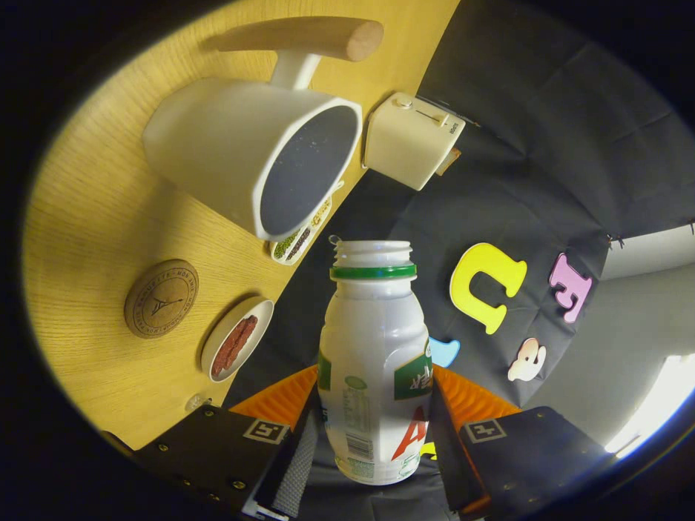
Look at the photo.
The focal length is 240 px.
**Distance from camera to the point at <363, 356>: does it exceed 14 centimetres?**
No

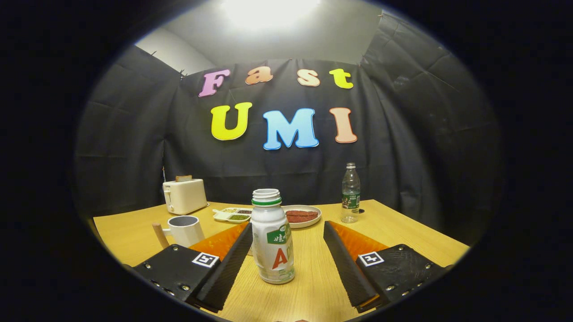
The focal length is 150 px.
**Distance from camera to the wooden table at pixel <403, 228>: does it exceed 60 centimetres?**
No

